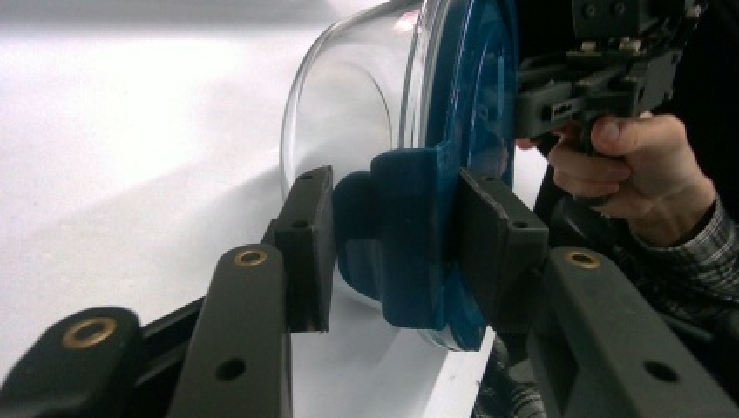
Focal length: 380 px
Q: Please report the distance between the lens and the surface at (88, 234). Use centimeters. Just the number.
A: 12.5
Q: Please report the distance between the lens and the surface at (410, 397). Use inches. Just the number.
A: 7.0
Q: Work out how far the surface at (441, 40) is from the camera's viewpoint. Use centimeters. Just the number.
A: 10.7
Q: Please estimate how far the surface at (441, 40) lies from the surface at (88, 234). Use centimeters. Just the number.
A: 12.9
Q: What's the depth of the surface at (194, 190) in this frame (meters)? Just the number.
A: 0.159
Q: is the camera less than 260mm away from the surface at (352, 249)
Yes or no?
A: yes
